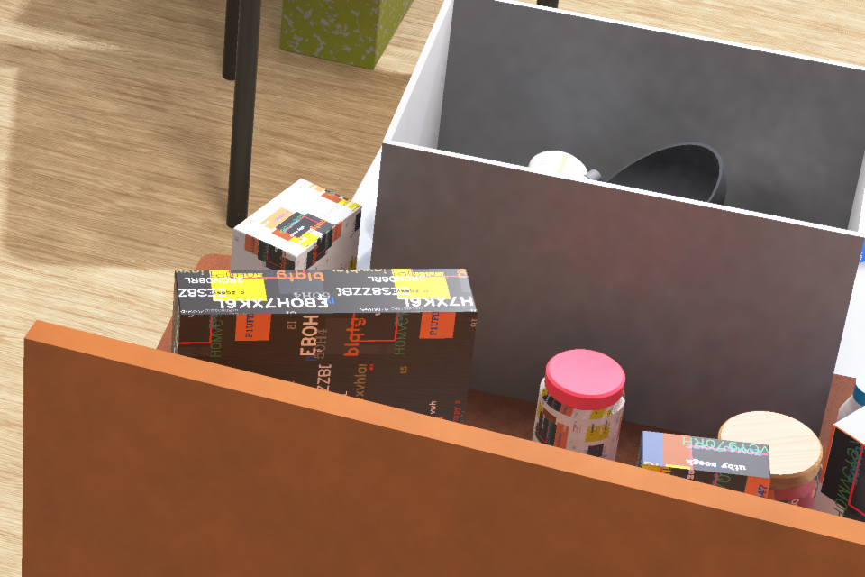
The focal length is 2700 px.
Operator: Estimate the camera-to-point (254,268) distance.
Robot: around 2.13 metres
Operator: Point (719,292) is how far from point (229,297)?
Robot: around 0.48 metres
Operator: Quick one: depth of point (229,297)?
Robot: around 1.81 metres
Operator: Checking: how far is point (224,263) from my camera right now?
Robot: around 2.34 metres
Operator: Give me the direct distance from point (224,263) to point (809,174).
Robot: around 0.51 metres
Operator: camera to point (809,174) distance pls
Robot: around 2.34 metres
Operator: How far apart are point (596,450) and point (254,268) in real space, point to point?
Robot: around 0.31 metres
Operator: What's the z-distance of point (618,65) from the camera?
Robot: around 2.32 metres
